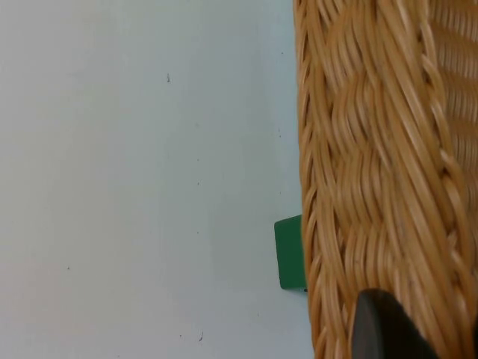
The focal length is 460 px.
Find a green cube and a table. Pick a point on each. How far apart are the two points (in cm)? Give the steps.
Green cube: pixel (290, 253), depth ~ 34.1 cm
Table: pixel (135, 188), depth ~ 30.7 cm
Difference in the image plane ~ 11.8 cm
Depth difference = 34.1 - 30.7 = 3.4 cm
Total distance = sqrt(difference in the image plane**2 + depth difference**2) = sqrt(11.8**2 + 3.4**2) = 12.3 cm
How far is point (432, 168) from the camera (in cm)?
10.7
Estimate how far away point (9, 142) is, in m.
0.271
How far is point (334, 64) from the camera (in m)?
0.142
